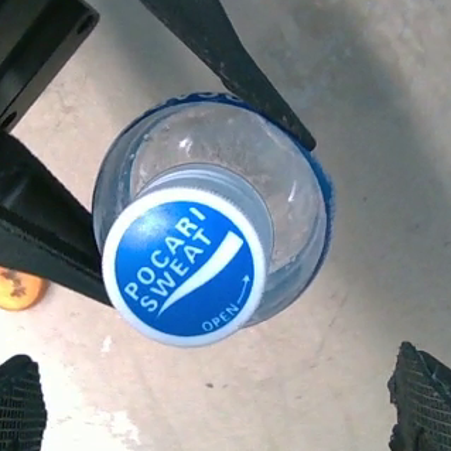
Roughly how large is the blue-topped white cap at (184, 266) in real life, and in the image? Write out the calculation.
Real size ~ 3.3 cm
Endpoints: (126, 319), (258, 200)
Apparent size = sqrt((258 - 126)**2 + (319 - 200)**2) = 178 px
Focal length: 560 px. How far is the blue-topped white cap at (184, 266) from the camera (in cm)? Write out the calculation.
Depth = focal length * real size / apparent size = 560 * 3.3 / 178 = 10.4 cm
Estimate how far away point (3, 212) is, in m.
0.138
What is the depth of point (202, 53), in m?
0.130
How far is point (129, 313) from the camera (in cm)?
10.0
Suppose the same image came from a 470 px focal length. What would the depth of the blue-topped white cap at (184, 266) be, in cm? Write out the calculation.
Depth = focal length * real size / apparent size = 470 * 3.3 / 178 = 8.7 cm
